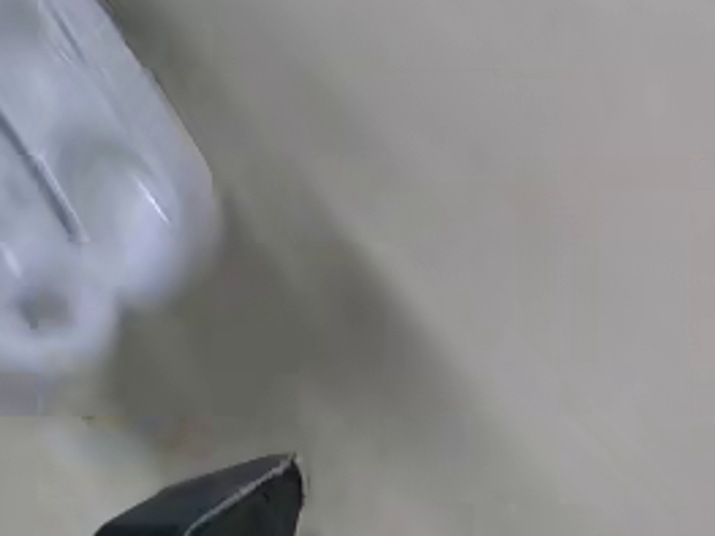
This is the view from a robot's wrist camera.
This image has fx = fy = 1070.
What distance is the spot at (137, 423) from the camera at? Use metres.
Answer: I'd say 0.205 metres.
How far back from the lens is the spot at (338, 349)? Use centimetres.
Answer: 20.3 centimetres from the camera.
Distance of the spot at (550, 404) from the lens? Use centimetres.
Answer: 18.7 centimetres.
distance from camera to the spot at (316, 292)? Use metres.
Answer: It's 0.210 metres away.
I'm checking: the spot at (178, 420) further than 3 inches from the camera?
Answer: yes
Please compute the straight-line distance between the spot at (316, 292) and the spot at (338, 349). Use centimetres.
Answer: 1.3 centimetres
